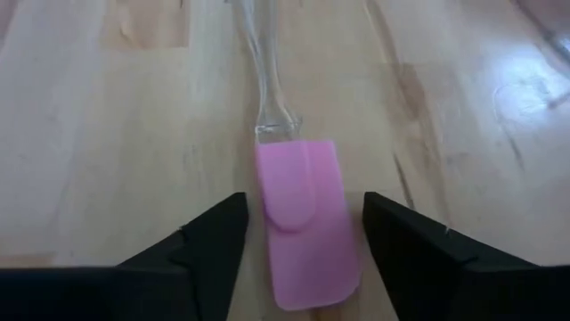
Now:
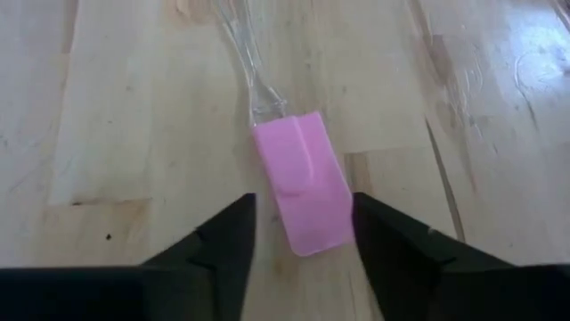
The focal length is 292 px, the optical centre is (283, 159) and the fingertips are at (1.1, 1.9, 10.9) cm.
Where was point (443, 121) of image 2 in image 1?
[416, 159]
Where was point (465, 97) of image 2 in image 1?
[440, 132]
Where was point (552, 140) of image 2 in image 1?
[539, 178]
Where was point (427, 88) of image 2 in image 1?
[396, 121]
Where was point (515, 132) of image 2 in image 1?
[497, 170]
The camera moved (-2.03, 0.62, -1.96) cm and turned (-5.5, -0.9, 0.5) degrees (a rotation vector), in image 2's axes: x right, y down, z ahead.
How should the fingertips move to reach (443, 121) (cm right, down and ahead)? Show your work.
Match in image 1: (416, 159)
Lens distortion: small
Corrected for the turn = (416, 159) rotated by (5.5, 0.9, -0.5) degrees = (422, 130)
Shift in x = 422 - 443 = -21 px
Pixels from centre = 422 - 283 = 139 px
Depth = (focal length × move right - pixels from centre × move ahead) / shift = (292 × (-2.03) - 139 × (-1.96)) / (-21) = (-592.76 - (-272.44)) / (-21) = -320.32 / (-21) = 15.3 cm
Right of the camera = (x - centre x) × depth / focal length = (443 - 283) × 15.3 / 292 = 8.4 cm
Down from the camera = (y - centre y) × depth / focal length = (121 - 159) × 15.3 / 292 = -2.0 cm
Offset = (right, down, depth) - fingertips = (8.4, -2.0, 15.3) - (1.1, 1.9, 10.9) = (7.3, -3.9, 4.4) cm
Would closing now pinch that exact spot? no
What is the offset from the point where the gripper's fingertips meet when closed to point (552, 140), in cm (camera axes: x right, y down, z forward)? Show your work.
Match in image 1: (539, 178)
Lens distortion: small
Corrected for the turn = (539, 178) rotated by (5.5, 0.9, -0.5) degrees = (547, 148)
Shift in y = 148 - 140 = 8 px, too small to triangulate
Depth ≈ 14.2 cm
Right of the camera ≈ 13.3 cm
Down from the camera ≈ -0.9 cm
Offset = (right, down, depth) - fingertips = (13.3, -0.9, 14.2) - (1.1, 1.9, 10.9) = (12.2, -2.8, 3.3) cm
Would closing now pinch that exact spot? no
